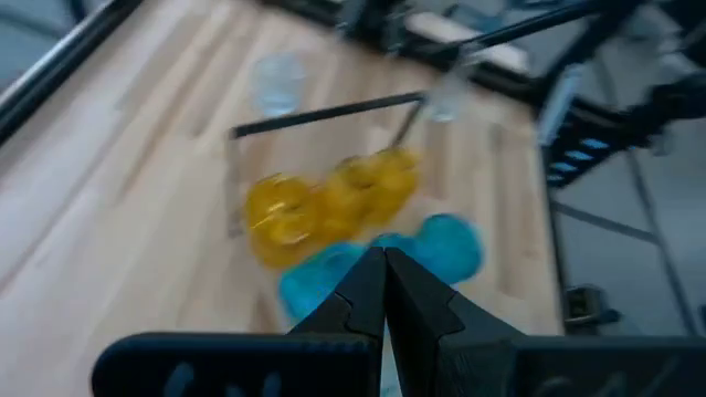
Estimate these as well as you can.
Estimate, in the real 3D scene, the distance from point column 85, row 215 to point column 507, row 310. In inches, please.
around 20.7in
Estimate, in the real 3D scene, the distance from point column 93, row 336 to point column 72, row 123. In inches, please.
around 10.4in
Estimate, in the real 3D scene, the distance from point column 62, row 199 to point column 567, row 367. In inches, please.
around 19.3in
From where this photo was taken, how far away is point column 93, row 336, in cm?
around 33.6cm
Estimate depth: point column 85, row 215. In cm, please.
around 38.8cm
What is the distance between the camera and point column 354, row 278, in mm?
around 81mm
